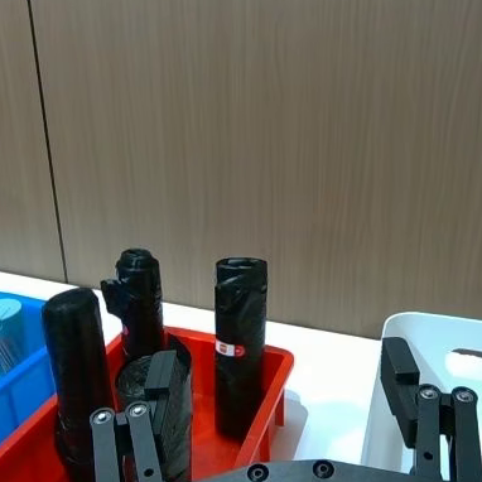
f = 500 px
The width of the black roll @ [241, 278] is 41 mm.
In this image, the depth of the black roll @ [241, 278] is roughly 419 mm.
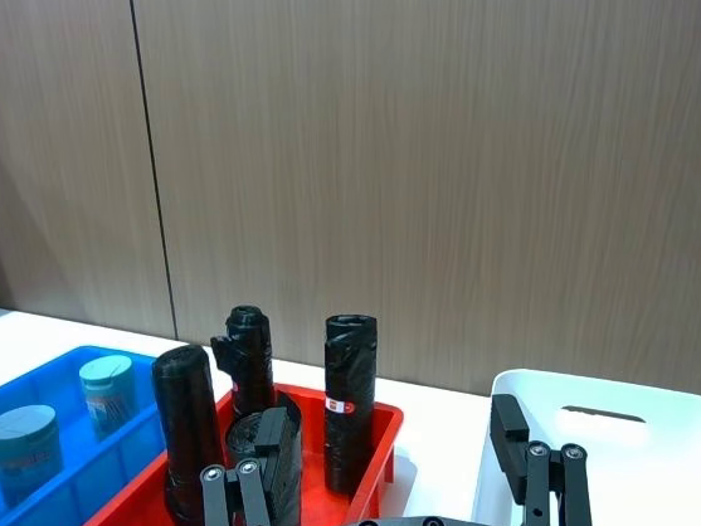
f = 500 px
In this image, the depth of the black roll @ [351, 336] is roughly 419 mm.
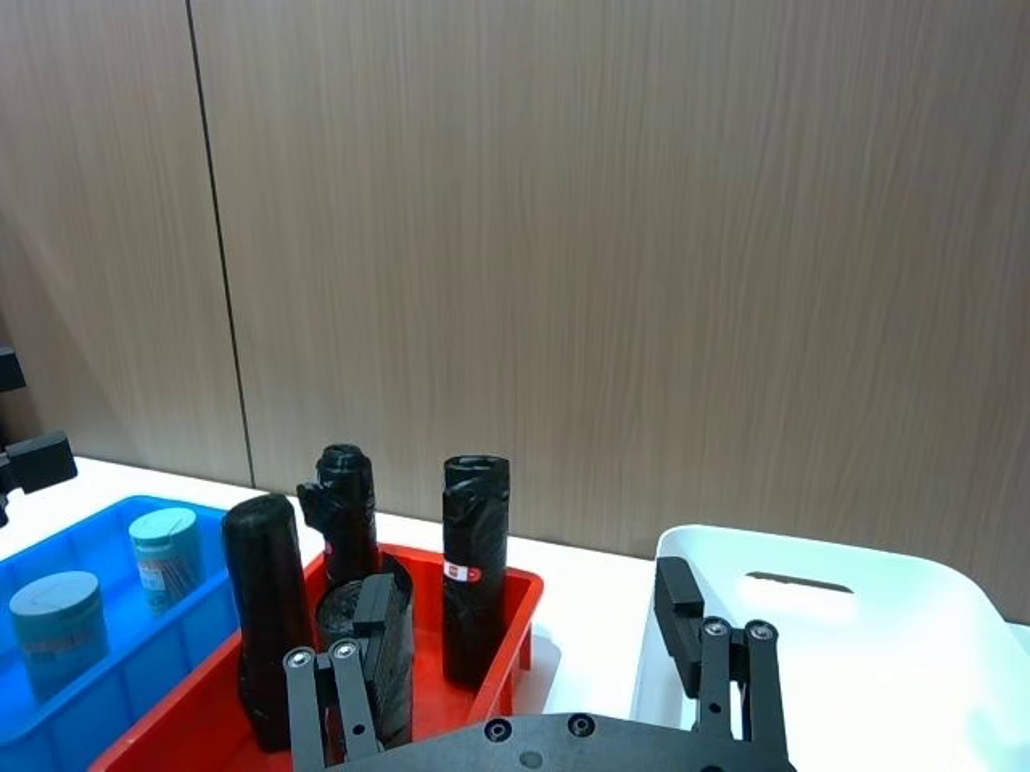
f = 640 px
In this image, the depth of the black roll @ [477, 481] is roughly 419 mm.
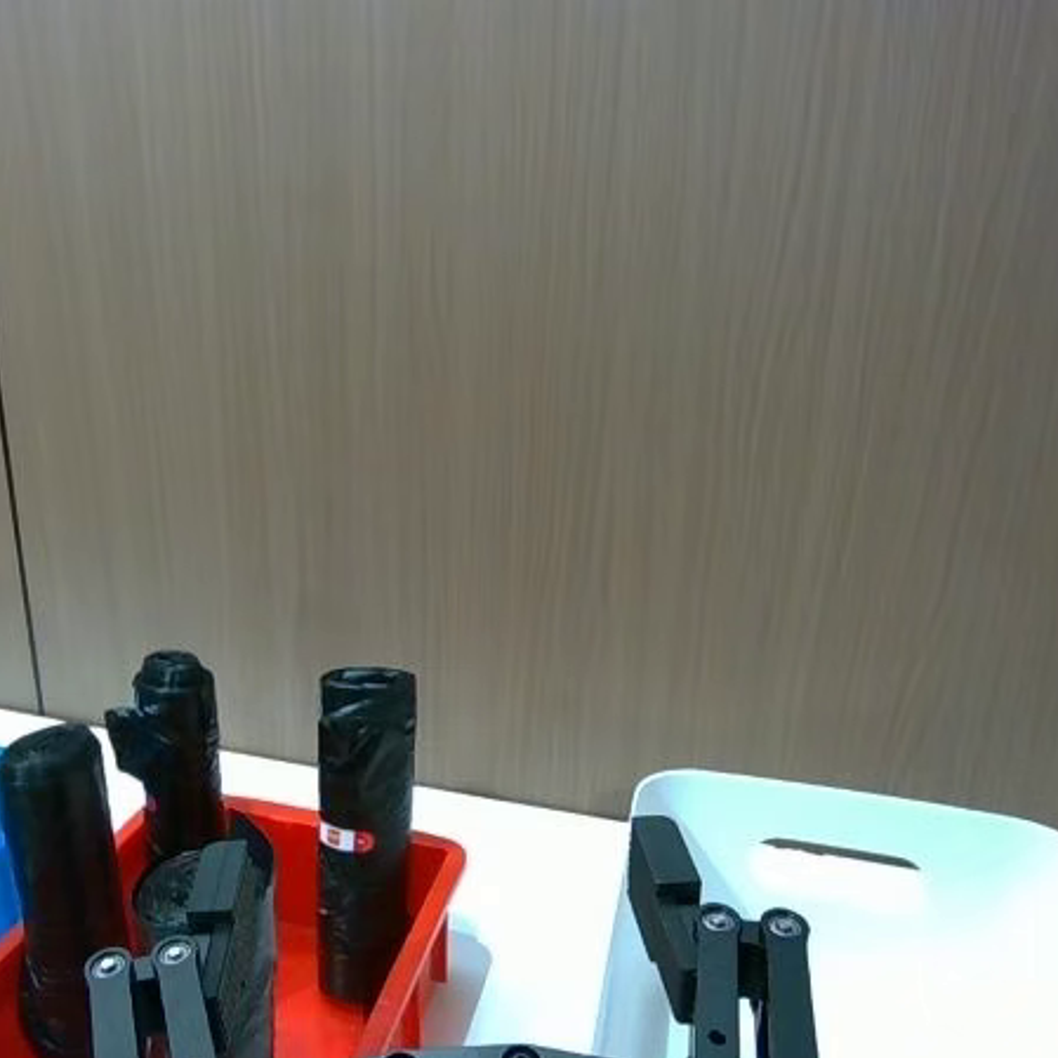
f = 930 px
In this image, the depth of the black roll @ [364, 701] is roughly 421 mm.
